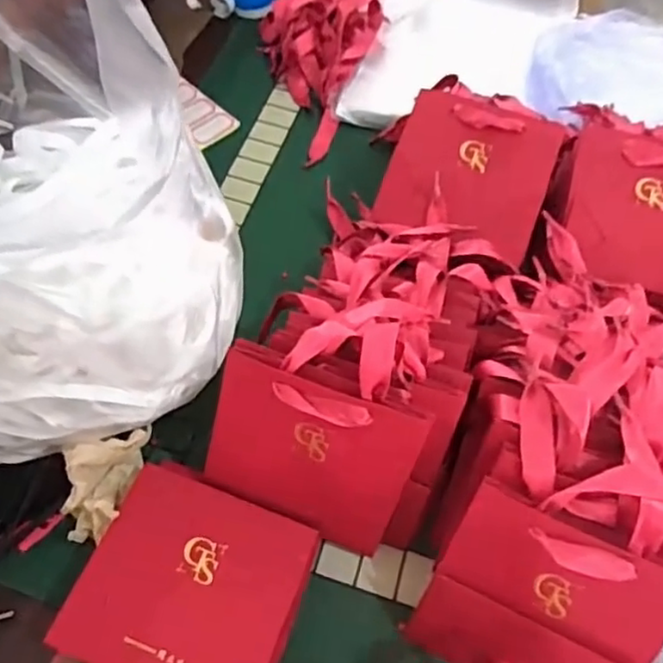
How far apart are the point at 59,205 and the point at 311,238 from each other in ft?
1.043

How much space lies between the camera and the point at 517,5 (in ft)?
2.596

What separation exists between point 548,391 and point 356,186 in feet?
1.175

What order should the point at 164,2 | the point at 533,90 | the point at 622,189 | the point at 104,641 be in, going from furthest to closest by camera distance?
1. the point at 164,2
2. the point at 533,90
3. the point at 622,189
4. the point at 104,641

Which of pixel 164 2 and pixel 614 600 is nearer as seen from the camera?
pixel 614 600

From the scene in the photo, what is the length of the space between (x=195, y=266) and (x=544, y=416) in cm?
24.5

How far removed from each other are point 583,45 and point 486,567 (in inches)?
24.57

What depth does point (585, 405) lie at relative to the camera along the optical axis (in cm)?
43.0

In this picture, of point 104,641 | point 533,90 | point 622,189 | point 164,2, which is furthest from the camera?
point 164,2

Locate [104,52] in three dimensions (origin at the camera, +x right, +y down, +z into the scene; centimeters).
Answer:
(-12.4, -15.1, 36.5)

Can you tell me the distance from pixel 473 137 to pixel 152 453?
1.320 ft

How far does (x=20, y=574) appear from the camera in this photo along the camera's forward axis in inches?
18.17

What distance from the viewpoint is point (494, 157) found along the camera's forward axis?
0.630 m

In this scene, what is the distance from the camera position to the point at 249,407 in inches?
17.76

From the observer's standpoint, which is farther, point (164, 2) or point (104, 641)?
point (164, 2)

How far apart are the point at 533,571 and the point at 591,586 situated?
0.035 meters

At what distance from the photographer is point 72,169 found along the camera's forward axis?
40.4 centimetres

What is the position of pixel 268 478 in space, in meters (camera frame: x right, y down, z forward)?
(-0.046, 0.106, 0.474)

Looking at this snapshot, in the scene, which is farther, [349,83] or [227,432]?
[349,83]

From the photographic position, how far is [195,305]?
0.431m

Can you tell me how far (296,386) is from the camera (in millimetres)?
429

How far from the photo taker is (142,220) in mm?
414

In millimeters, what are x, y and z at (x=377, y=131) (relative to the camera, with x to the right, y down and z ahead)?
(49, -220, 757)
